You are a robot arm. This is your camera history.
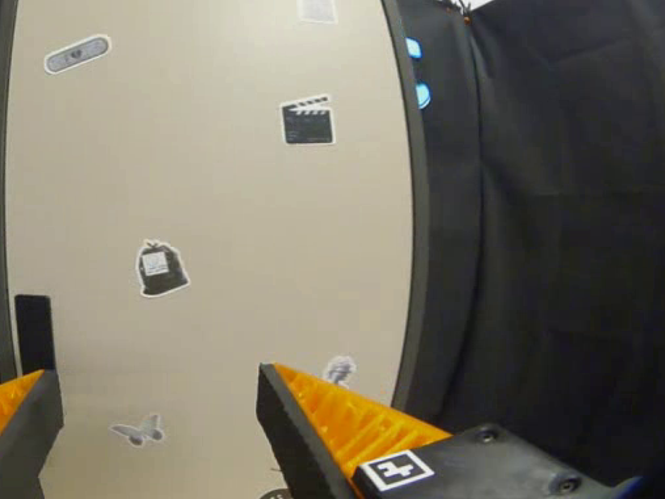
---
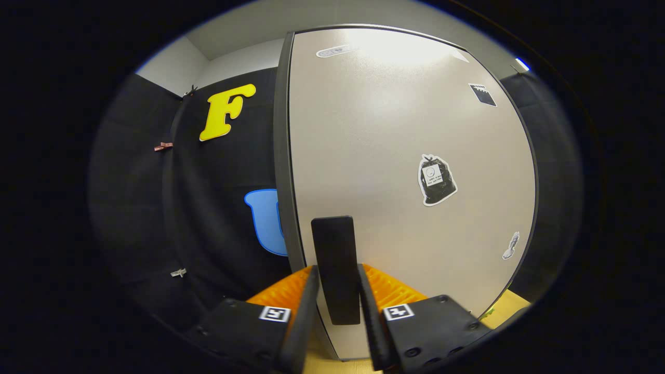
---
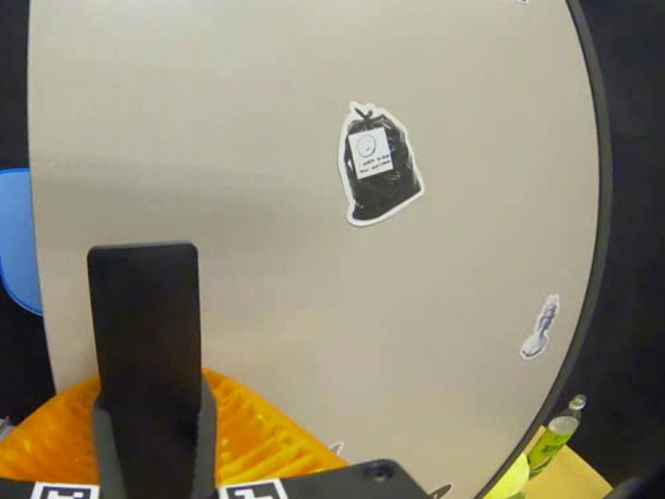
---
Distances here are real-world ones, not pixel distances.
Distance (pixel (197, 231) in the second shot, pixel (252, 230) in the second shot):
26.9 cm
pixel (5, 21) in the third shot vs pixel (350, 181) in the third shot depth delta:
29.3 cm
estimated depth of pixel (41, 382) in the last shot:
57.5 cm
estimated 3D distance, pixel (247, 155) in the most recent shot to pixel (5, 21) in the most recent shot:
70.3 cm
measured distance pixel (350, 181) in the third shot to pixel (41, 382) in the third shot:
69.0 cm
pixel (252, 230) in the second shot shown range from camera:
57.1 cm
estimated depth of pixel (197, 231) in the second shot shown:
51.3 cm
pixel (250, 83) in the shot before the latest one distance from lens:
56.4 cm
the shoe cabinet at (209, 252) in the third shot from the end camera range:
31.1 cm
